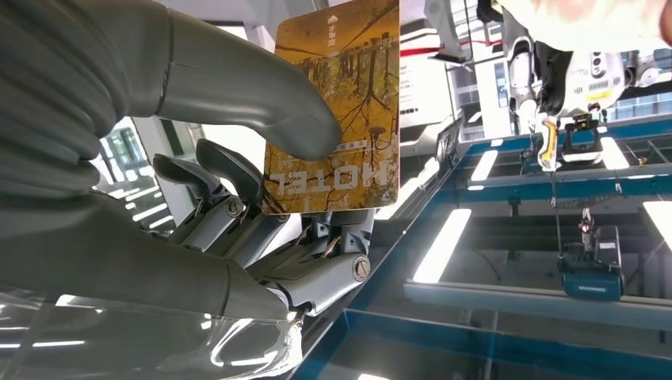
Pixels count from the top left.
When the spot at pixel (529, 305) and the spot at pixel (639, 75) are compared by distance to the camera, the closer is the spot at pixel (639, 75).
As the crow flies, the spot at pixel (529, 305) to the spot at pixel (574, 184) is 2.0 m.
The distance of the spot at pixel (546, 104) from the spot at pixel (455, 294) is about 1.3 m.
